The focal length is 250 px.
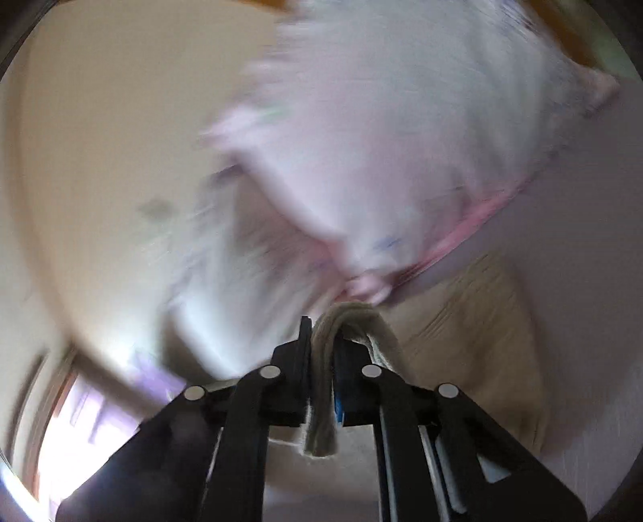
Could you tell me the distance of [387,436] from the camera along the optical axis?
0.169 ft

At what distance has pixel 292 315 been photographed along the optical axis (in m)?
0.397

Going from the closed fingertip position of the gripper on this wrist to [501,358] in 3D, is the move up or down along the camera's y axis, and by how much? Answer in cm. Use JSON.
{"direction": "down", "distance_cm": 4.3}

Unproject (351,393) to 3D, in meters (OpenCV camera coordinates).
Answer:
(0.010, 0.043, 0.073)

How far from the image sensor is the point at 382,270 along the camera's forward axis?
1.064 ft

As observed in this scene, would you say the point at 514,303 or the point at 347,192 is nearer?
the point at 514,303

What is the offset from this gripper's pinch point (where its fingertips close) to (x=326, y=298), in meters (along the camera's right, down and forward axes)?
(0.006, 0.018, 0.246)

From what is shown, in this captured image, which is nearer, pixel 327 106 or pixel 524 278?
pixel 524 278

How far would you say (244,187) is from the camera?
0.360 metres

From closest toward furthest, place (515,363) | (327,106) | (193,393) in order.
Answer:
(193,393) → (515,363) → (327,106)

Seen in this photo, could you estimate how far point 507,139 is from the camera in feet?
0.557

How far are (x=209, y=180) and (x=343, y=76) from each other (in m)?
0.370

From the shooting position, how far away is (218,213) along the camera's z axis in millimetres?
379

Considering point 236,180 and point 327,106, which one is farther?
point 236,180

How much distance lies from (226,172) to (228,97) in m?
0.148

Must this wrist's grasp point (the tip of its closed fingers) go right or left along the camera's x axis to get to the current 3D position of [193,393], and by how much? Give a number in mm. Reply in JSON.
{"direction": "left", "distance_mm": 43}

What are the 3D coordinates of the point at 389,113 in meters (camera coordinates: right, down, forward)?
(0.062, -0.136, 0.191)

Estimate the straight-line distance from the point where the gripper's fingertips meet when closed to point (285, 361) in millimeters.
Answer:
44

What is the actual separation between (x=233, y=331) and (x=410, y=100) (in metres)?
0.465

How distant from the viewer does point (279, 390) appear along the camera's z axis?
74mm

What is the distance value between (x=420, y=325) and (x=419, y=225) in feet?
0.368

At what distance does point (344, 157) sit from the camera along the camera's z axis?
9.36 inches

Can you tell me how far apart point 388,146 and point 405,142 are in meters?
0.017

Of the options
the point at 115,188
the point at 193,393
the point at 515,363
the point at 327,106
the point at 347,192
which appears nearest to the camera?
the point at 193,393

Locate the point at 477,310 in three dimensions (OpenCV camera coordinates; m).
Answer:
(0.152, 0.048, 0.205)

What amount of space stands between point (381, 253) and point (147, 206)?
0.581 m

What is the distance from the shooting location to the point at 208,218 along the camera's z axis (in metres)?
0.390
